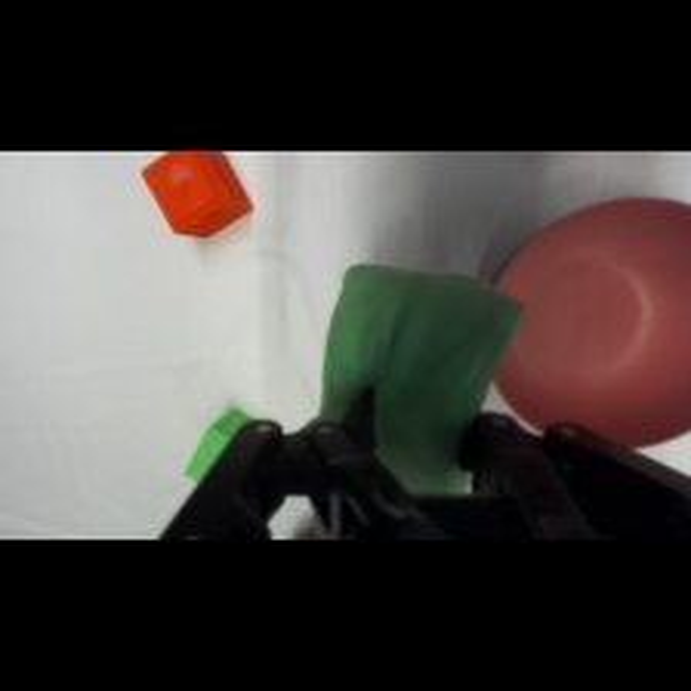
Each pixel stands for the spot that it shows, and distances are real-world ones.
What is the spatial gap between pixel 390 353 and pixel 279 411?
0.26 m

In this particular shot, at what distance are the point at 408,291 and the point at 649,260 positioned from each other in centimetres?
25.0

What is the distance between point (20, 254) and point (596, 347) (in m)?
0.56

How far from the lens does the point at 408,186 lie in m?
0.32

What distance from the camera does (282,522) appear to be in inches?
15.49

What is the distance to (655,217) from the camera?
251 mm

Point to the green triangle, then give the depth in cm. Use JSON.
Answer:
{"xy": [414, 371], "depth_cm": 13.2}

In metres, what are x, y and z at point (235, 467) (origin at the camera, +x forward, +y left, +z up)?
(0.097, 0.029, -0.030)

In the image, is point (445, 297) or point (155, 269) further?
point (155, 269)

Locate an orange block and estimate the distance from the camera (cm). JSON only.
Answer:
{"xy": [195, 189], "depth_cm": 29.1}

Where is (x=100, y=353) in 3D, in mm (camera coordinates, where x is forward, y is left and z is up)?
(391, 258, -3)

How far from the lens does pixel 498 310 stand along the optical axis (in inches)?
5.09

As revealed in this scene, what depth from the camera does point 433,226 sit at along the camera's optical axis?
318mm

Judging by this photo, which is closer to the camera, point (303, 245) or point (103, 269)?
point (303, 245)

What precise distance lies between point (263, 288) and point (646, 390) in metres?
0.33

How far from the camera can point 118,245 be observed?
1.201ft

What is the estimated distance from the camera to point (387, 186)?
31.8 centimetres

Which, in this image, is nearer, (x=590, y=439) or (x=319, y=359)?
(x=590, y=439)

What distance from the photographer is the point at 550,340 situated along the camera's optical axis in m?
0.31
